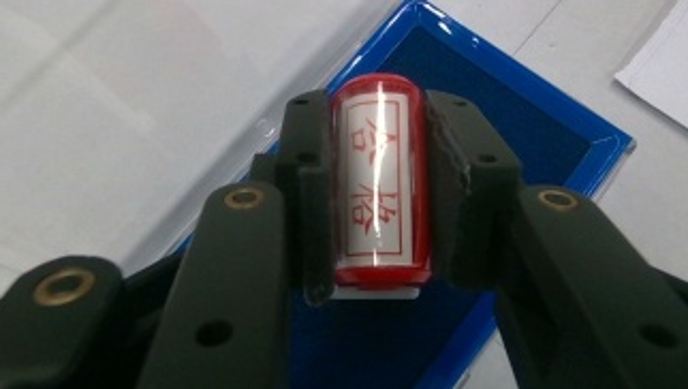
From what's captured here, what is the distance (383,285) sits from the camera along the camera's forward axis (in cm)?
10.2

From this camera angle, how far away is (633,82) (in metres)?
0.155

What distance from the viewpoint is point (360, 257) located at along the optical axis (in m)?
0.100

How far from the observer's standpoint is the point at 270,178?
0.092m

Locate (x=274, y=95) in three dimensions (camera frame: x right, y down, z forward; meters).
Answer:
(-0.024, -0.035, 0.162)

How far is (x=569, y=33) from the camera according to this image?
163mm

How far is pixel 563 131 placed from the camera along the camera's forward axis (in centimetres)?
13.9

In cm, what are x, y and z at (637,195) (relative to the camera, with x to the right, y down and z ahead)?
(9.4, 0.0, 14.8)

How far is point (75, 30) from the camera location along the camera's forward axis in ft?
0.565

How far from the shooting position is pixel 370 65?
0.478 feet

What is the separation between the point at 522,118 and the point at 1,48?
0.190 metres

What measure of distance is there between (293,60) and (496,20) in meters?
0.075

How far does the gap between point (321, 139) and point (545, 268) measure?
4.7cm

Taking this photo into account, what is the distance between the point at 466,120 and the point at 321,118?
3.1cm

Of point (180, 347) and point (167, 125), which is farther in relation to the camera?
point (167, 125)

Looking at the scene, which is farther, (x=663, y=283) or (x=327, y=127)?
(x=327, y=127)

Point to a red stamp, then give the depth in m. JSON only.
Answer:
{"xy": [379, 184], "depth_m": 0.102}

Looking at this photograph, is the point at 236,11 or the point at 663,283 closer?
the point at 663,283
